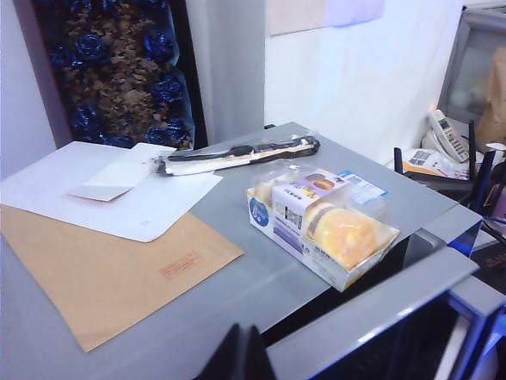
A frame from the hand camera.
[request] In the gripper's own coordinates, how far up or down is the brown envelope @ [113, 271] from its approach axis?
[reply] down by 152 mm
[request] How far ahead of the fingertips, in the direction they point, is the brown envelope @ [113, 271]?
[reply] 182 mm
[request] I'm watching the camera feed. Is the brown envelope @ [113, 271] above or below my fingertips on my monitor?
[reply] above
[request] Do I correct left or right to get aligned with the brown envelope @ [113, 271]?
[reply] left
